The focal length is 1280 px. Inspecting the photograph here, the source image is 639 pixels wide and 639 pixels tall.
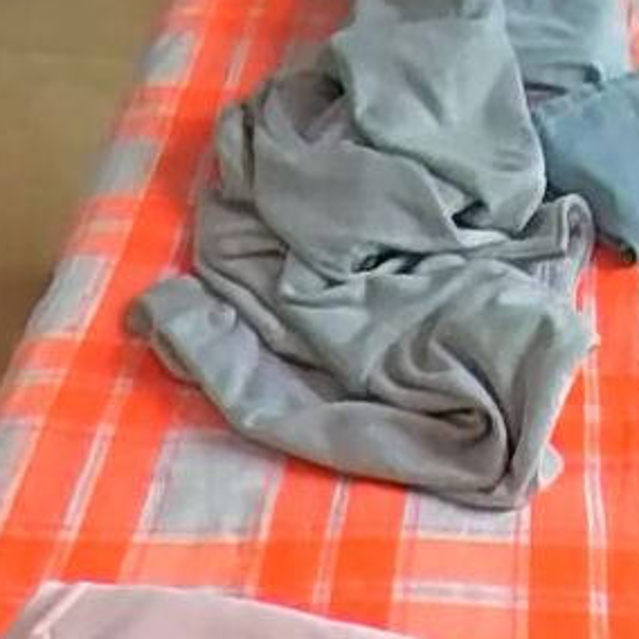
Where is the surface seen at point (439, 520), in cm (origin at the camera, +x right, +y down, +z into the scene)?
(8.0, 13.4, 84.9)

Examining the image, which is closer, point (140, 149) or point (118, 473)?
point (118, 473)

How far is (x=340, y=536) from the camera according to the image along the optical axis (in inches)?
32.99

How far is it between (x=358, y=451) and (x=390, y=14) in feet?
1.638

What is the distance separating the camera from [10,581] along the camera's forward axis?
2.779 ft

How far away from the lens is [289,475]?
89.1 cm

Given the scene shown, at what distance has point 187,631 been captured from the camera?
686 millimetres

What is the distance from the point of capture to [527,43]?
121.6 centimetres

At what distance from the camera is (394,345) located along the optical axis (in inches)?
36.37

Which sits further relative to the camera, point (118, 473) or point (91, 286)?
point (91, 286)

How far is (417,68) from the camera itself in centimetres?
116.5

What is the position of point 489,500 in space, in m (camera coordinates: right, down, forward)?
(0.114, 0.122, 0.856)

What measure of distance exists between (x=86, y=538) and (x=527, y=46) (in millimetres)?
639

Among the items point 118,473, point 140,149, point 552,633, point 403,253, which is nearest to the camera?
point 552,633

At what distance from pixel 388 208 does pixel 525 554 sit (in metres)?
0.336

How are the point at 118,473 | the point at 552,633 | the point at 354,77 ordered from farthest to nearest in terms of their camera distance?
the point at 354,77 → the point at 118,473 → the point at 552,633

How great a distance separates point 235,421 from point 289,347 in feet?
0.276

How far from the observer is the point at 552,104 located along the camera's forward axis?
119.1 centimetres

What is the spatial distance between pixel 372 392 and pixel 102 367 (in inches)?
8.92

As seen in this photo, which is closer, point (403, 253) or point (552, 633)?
point (552, 633)

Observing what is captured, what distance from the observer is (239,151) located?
3.841 ft

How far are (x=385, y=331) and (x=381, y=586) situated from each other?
8.53 inches

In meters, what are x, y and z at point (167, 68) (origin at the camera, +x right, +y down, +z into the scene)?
(-0.166, -0.276, 1.449)
